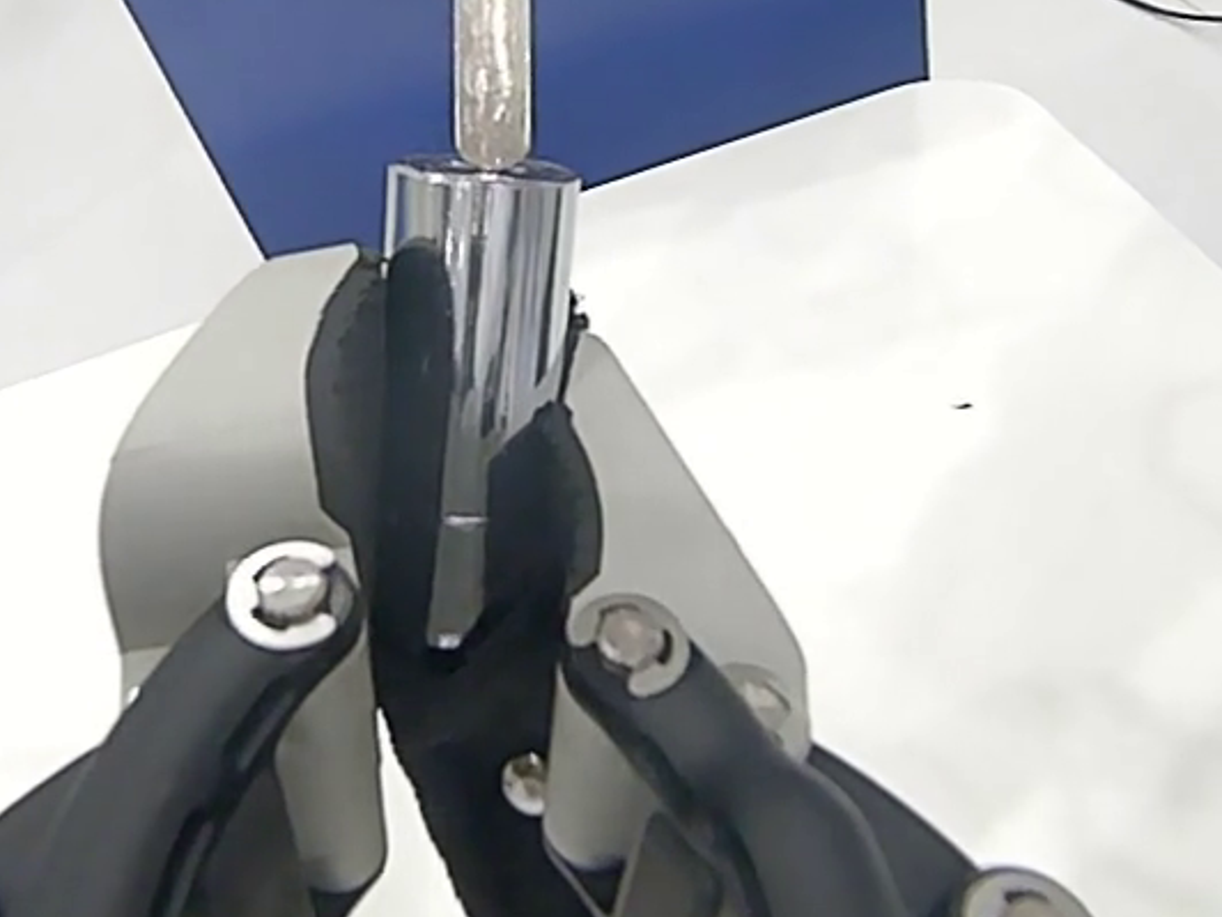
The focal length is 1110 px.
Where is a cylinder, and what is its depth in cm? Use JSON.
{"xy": [476, 237], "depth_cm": 11.5}
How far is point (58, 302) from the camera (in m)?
1.842
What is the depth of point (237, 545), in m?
0.090
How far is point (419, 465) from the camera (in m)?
0.117
